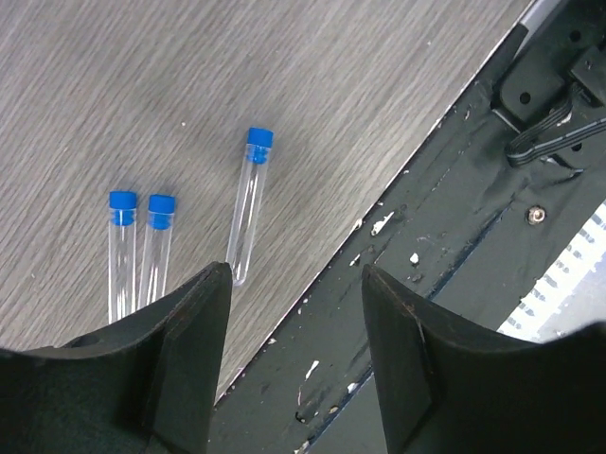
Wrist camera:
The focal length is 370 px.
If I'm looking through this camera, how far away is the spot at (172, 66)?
18.9 cm.
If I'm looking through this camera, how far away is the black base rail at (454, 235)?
21.3 cm.
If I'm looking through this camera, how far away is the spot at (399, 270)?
21.3 cm.
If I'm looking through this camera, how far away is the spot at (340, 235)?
20.8 cm.
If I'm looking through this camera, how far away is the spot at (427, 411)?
7.5 cm.
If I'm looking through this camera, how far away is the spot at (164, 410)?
7.8 cm.
